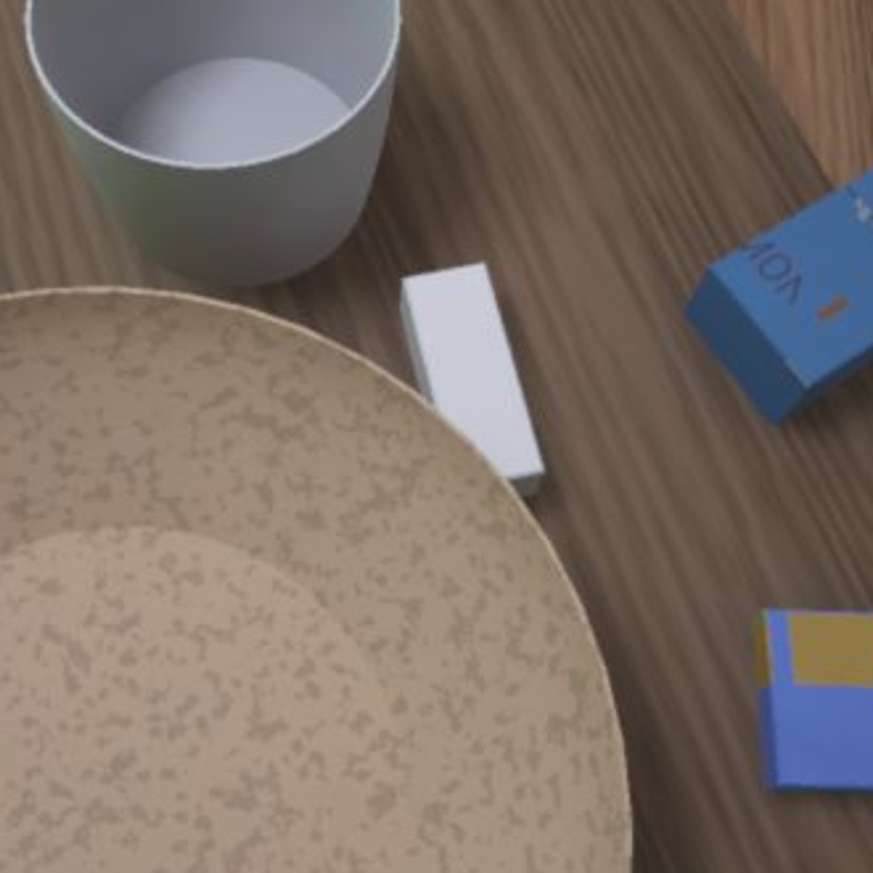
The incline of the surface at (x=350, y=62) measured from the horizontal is 83 degrees.
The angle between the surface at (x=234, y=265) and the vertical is 7 degrees.
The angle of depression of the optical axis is 70 degrees.
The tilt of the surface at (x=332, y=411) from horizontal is 58 degrees.
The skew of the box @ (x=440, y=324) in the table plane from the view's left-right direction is 76 degrees.
